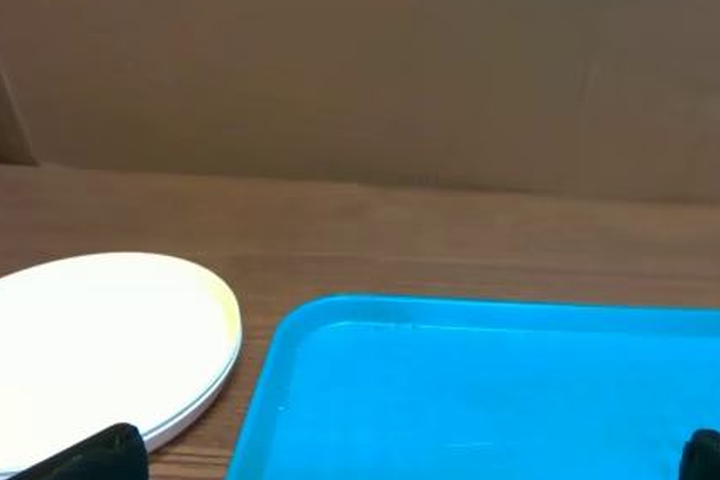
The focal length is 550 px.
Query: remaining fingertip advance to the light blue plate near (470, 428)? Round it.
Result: 17 cm.
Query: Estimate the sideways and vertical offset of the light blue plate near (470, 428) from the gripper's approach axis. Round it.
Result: 3 cm to the right, 15 cm down.
